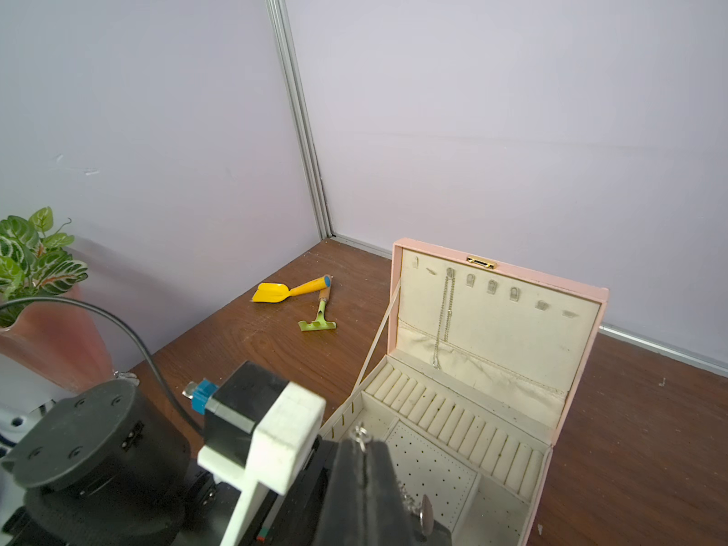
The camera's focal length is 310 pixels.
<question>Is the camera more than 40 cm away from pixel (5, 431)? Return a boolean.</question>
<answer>false</answer>
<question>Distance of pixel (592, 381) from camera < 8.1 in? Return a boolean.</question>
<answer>false</answer>
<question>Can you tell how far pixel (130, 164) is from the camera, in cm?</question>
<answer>Roughly 54.4 cm.</answer>
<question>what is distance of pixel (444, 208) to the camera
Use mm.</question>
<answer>Approximately 668 mm.</answer>
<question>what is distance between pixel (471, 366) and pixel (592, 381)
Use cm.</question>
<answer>roughly 23.8 cm</answer>
